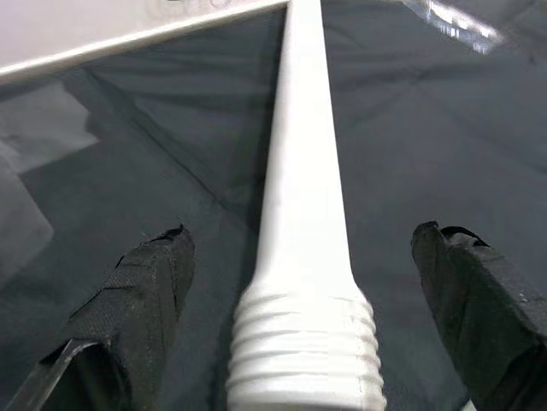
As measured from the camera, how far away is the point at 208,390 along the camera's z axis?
0.116m

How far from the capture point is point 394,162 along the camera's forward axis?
0.201 metres

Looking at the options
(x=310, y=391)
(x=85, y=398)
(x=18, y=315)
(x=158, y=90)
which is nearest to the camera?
(x=85, y=398)

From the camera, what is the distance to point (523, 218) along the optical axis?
0.189m

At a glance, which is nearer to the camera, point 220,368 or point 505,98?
point 220,368

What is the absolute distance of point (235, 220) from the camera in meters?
0.165

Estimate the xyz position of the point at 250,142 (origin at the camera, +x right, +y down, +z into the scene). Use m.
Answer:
(-0.014, -0.033, 0.194)

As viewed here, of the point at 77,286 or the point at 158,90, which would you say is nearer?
the point at 77,286

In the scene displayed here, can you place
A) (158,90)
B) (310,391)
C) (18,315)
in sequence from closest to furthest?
(310,391) < (18,315) < (158,90)

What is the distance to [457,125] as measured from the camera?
230mm

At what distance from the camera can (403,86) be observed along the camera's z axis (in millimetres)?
249

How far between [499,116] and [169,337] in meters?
0.262

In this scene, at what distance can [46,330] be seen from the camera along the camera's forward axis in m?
0.124

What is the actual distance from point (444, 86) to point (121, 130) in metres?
0.224

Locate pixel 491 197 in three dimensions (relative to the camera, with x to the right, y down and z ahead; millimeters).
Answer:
(122, -3, 195)

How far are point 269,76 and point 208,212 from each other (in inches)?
4.52

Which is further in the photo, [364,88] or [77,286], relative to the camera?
[364,88]

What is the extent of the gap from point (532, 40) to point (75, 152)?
399 mm

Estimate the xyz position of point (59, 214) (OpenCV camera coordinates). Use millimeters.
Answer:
(-94, 5, 150)

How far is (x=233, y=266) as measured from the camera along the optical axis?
5.91 inches

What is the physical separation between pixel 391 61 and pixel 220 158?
16.7 centimetres

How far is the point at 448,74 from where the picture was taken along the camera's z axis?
0.267 m

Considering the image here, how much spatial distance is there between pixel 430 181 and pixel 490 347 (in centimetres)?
14.1
